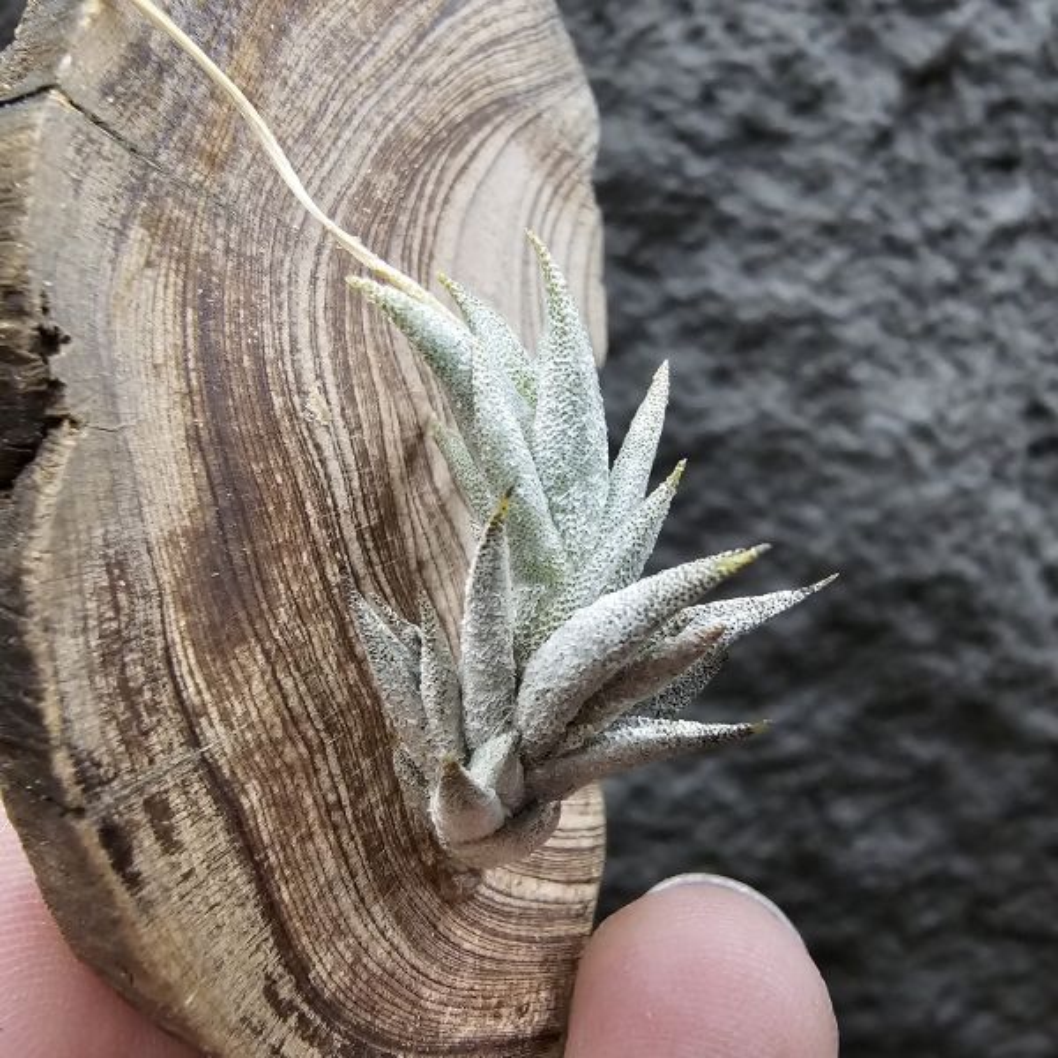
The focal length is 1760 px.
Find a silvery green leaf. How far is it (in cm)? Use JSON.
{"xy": [568, 417], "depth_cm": 11.6}
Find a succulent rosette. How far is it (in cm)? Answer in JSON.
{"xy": [545, 589], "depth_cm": 11.6}
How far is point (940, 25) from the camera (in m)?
0.171
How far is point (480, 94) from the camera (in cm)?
13.8
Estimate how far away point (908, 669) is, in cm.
16.3
